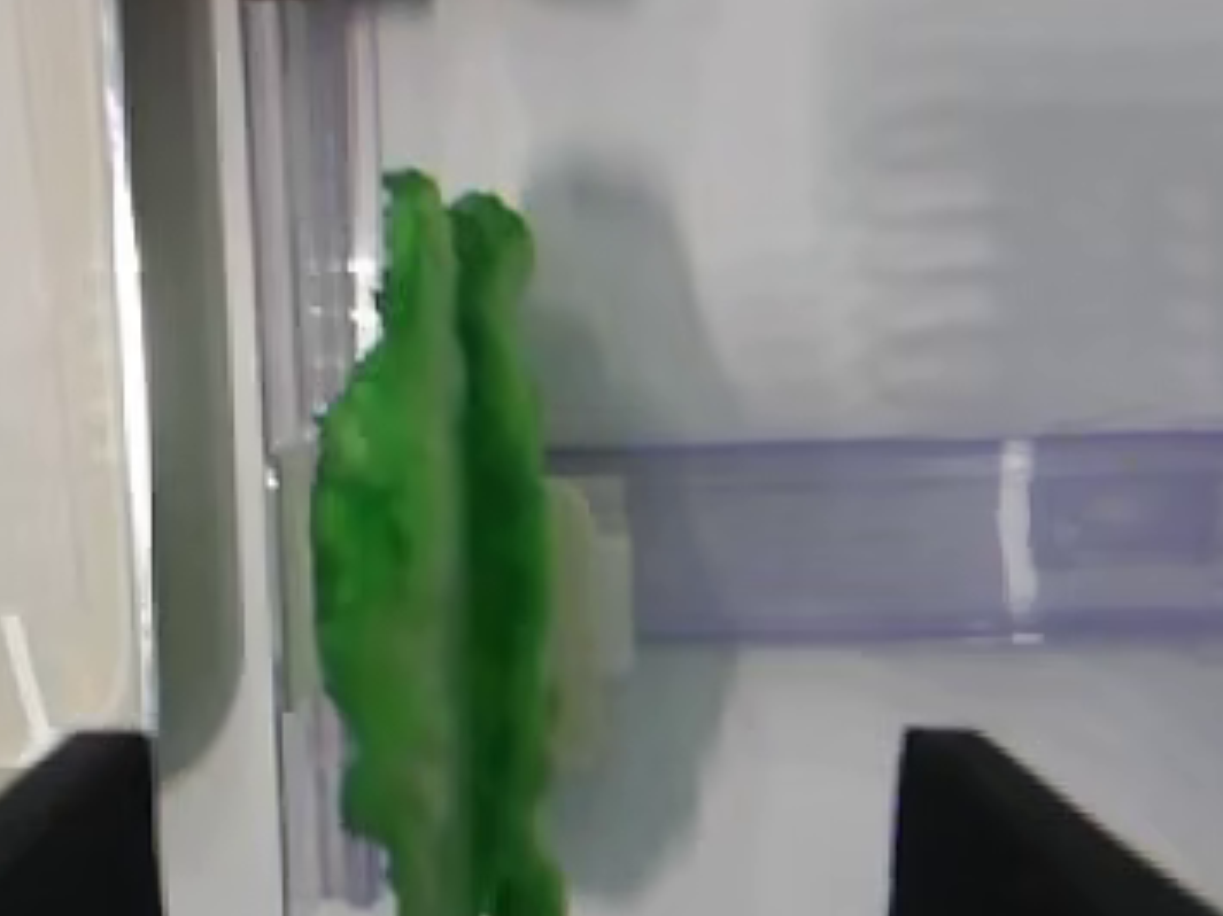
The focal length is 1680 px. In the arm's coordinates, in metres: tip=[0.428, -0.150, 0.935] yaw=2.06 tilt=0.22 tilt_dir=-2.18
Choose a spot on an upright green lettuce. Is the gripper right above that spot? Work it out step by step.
Upright green lettuce: at (442, 721)
Spot straight below the gripper: (574, 631)
Offset right in the image ≈ -0.011 m
Offset up in the image ≈ -0.004 m
Image right, in the arm's axes = (cos(yaw), sin(yaw)) = (cos(2.06), sin(2.06)) = (-0.470, 0.883)
Image up, in the arm's axes = (-sin(yaw), cos(yaw)) = (-0.883, -0.470)
Move = offset right × image right + offset up × image up = -0.011 × (-0.470, 0.883) + (-0.004) × (-0.883, -0.470) = (0.009, -0.008) m
New position = tip + move = (0.428, -0.150) + (0.009, -0.008) = (0.437, -0.158) m
Length of the move = √(0.009² + (-0.008)²) = 0.012 m
Lined up (within 0.02 m)? 0.012 < 0.02, so yes
